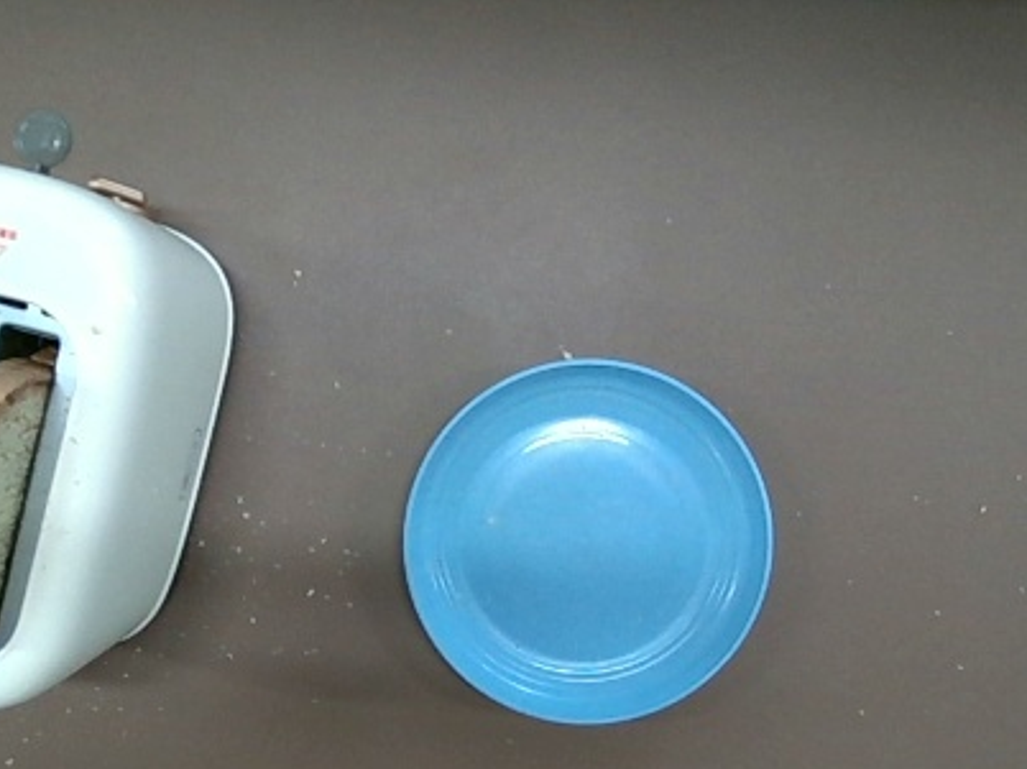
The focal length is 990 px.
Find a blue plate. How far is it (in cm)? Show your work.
Position in the image: (591, 530)
Opposite edges: (404, 541), (772, 541)
Apparent span = 772 - 404 = 368 px
Real span ≈ 19.7 cm
Depth = focal length × real span / apparent span = 990 × 19.7 / 368 = 53.0 cm
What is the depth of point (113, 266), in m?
0.388
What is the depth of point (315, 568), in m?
0.554
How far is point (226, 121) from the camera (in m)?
0.537
